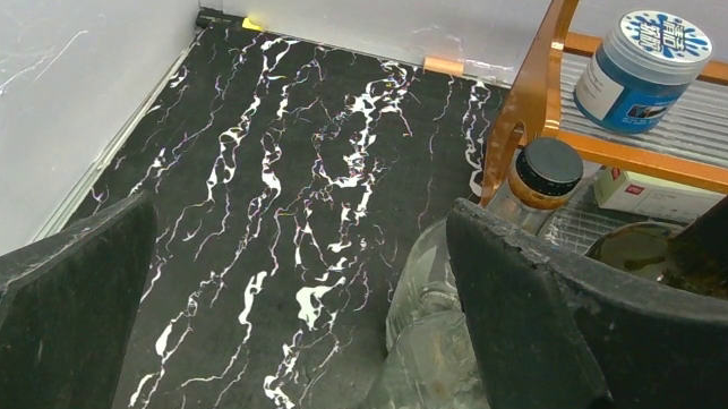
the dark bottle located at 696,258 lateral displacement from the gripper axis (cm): right by 18
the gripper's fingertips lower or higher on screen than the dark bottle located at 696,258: higher
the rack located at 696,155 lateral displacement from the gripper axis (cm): right by 29
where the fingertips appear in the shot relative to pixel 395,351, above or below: above
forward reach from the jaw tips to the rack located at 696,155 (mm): 143
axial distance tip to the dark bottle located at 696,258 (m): 0.02
